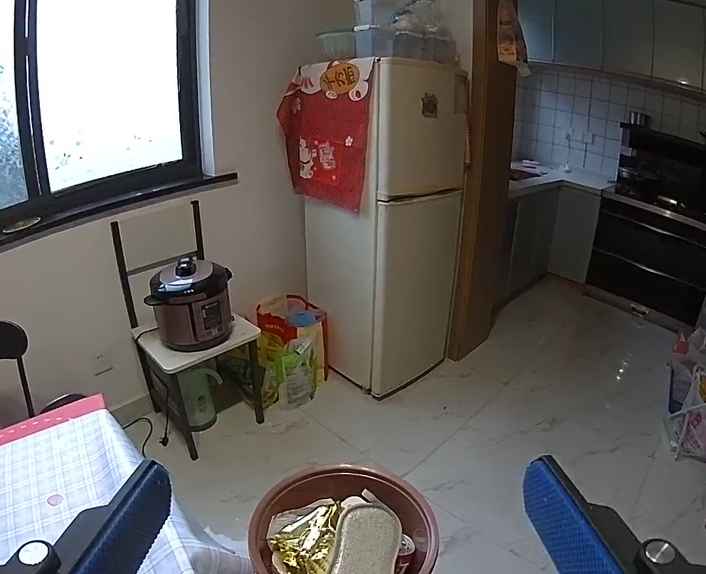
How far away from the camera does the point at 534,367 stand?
2.107m

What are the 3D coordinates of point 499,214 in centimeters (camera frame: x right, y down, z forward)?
(69.9, -35.9, 200.0)

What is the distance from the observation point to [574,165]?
125.46 inches

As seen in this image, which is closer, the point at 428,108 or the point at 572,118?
the point at 428,108

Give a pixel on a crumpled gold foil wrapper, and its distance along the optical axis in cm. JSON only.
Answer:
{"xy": [304, 550], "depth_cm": 51.3}

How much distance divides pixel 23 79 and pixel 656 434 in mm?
2958

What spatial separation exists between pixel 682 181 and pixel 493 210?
187.3 centimetres

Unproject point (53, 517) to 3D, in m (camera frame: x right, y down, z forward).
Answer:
(-0.436, 0.319, 0.456)

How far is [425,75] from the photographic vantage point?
1414mm

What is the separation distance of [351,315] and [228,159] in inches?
32.42

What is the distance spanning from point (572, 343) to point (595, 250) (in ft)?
2.883

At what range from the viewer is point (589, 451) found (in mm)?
1526

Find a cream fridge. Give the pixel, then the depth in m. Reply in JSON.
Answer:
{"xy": [403, 218], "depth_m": 1.577}

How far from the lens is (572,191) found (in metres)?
2.789

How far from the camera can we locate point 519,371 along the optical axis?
2.062m

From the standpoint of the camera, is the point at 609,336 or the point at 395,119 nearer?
the point at 395,119

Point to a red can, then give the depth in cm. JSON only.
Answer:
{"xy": [405, 562], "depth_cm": 53.4}

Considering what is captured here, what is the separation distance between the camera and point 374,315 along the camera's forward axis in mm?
1702

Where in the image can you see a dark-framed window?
(26,69)

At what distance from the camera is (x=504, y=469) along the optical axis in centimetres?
147.4

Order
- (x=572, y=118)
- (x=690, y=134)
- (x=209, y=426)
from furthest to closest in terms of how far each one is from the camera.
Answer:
(x=572, y=118), (x=690, y=134), (x=209, y=426)

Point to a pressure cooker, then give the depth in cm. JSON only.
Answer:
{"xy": [191, 304], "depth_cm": 132.6}

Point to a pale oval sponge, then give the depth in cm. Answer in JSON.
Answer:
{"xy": [361, 557], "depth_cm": 49.1}
